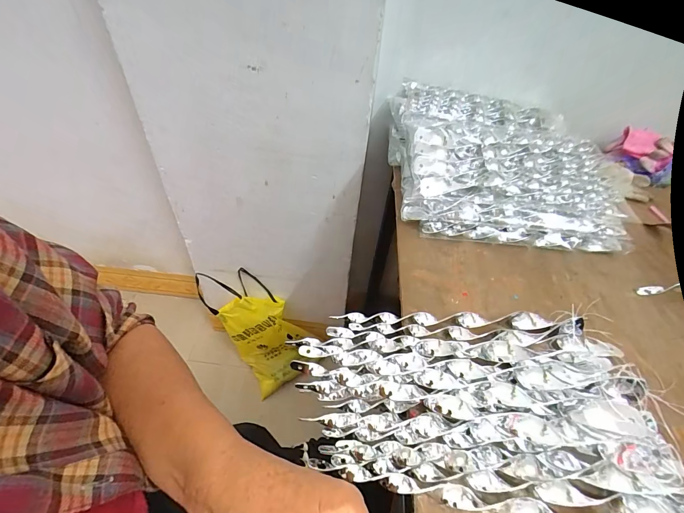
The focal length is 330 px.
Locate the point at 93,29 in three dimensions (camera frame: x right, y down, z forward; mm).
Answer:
(-486, -444, 636)

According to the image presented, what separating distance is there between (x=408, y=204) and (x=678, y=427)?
1.249ft

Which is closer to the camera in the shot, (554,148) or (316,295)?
(554,148)

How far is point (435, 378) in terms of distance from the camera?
0.951ft

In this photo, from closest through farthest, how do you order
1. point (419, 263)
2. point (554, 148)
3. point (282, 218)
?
point (419, 263) → point (554, 148) → point (282, 218)

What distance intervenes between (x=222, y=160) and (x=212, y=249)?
29.4 centimetres

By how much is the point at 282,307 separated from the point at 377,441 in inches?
29.61

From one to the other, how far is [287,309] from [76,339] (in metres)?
0.816

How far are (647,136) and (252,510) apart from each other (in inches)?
37.85

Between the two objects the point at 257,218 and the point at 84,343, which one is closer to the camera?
the point at 84,343

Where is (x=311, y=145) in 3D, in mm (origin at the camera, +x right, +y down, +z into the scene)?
(-61, -223, 656)

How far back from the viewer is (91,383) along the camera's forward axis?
212mm

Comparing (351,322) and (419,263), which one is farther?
(419,263)

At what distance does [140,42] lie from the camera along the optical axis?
0.537 m

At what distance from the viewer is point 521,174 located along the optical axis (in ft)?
1.531

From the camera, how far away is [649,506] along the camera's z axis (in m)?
0.254

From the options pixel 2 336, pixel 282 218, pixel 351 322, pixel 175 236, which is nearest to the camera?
pixel 2 336

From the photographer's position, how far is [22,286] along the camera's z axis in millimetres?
186

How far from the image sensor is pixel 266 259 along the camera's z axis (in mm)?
902

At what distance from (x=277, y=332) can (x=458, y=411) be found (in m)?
0.793

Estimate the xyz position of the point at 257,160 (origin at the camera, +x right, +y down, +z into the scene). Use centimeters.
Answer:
(-17.6, -20.2, 68.1)

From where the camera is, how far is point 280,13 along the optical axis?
1.432 feet

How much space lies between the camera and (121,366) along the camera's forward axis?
0.838 ft
